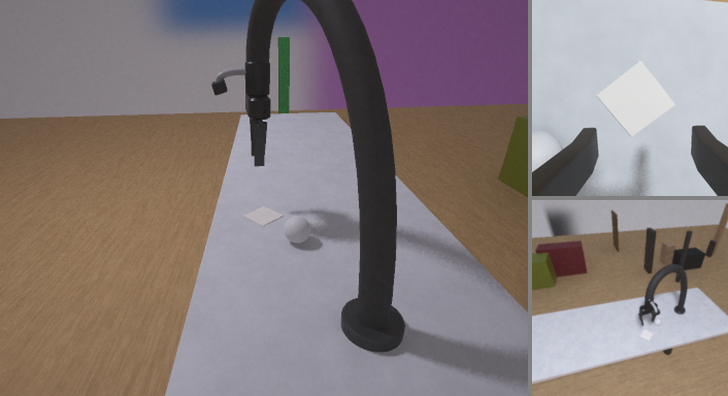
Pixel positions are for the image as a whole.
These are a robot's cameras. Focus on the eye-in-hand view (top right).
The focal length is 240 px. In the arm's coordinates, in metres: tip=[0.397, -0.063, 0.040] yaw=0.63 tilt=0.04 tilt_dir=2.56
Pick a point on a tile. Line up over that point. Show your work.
Tile: at (636, 98)
Spot straight below the gripper: (645, 93)
Error right in the image ≈ -0.011 m
Error up in the image ≈ -0.007 m
Image right, in the arm's axes = (cos(yaw), sin(yaw)) = (cos(0.63), sin(0.63)) = (0.808, 0.589)
Image up, in the arm's axes = (-sin(yaw), cos(yaw)) = (-0.589, 0.808)
Move = error right × image right + error up × image up = -0.011 × (0.808, 0.589) + (-0.007) × (-0.589, 0.808) = (-0.005, -0.012) m
Target = tip + move = (0.397, -0.063) + (-0.005, -0.012) = (0.392, -0.075) m
Distance to move = √((-0.005)² + (-0.012)²) = 0.013 m
Already lined up (within 0.02 m)? 0.013 < 0.02, so yes
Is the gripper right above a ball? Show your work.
Ball: at (533, 151)
Spot straight below the gripper: (645, 93)
Error right in the image ≈ -0.124 m
Error up in the image ≈ -0.052 m
Image right, in the arm's axes = (cos(yaw), sin(yaw)) = (cos(0.63), sin(0.63)) = (0.808, 0.589)
Image up, in the arm's axes = (-sin(yaw), cos(yaw)) = (-0.589, 0.808)
Move = error right × image right + error up × image up = -0.124 × (0.808, 0.589) + (-0.052) × (-0.589, 0.808) = (-0.070, -0.115) m
Target = tip + move = (0.397, -0.063) + (-0.070, -0.115) = (0.327, -0.178) m
Distance to move = √((-0.070)² + (-0.115)²) = 0.135 m
Lined up (within 0.02 m)? 0.135 ≥ 0.02, so no
